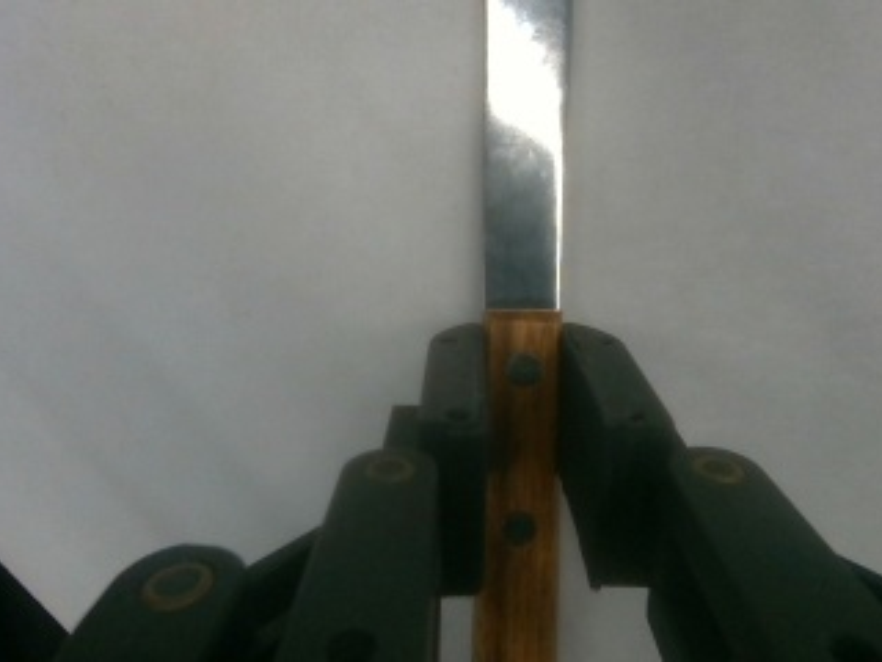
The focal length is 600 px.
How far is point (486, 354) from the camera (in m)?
0.086
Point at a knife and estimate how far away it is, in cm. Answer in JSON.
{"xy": [527, 144], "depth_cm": 10.6}
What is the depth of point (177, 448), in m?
0.114
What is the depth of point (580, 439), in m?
0.078
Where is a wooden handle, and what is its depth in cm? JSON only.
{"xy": [514, 627], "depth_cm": 8.7}
